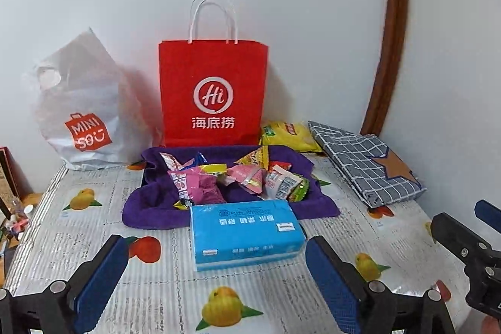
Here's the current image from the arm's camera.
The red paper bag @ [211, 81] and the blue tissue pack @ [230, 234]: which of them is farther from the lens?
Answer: The red paper bag lies farther out.
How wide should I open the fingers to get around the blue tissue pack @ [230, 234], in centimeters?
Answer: 9.2 centimeters, roughly.
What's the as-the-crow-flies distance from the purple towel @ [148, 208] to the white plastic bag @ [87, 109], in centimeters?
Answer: It's about 23.6 centimeters.
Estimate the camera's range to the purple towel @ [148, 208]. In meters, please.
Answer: 0.362 meters.
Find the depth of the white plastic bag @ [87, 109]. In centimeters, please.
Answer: Approximately 39.6 centimeters.
